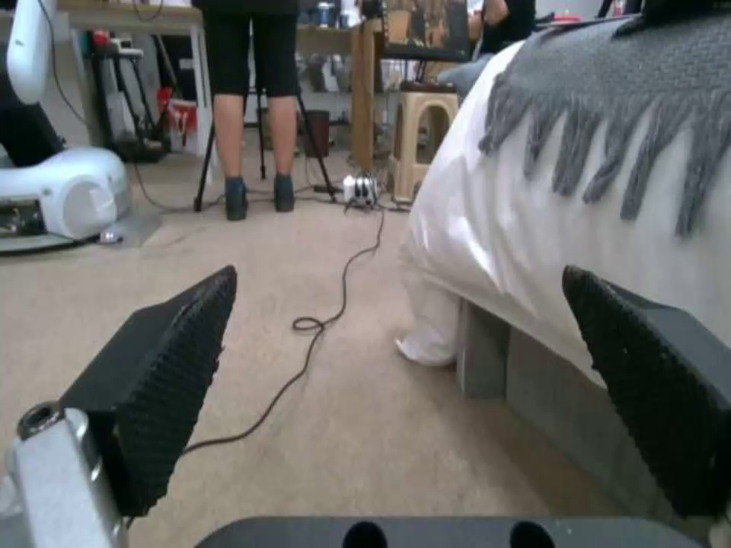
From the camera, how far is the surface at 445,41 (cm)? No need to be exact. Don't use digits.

one hundred ninety-five centimetres

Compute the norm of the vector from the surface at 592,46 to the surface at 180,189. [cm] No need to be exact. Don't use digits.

two hundred eleven centimetres

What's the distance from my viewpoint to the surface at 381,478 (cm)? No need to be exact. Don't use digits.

sixty-five centimetres

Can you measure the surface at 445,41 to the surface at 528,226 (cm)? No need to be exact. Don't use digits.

one hundred sixty-four centimetres

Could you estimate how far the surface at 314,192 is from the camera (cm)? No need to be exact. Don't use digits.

two hundred fourteen centimetres

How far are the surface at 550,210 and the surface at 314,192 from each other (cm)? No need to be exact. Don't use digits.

one hundred seventy-four centimetres

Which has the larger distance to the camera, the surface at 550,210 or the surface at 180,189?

the surface at 180,189

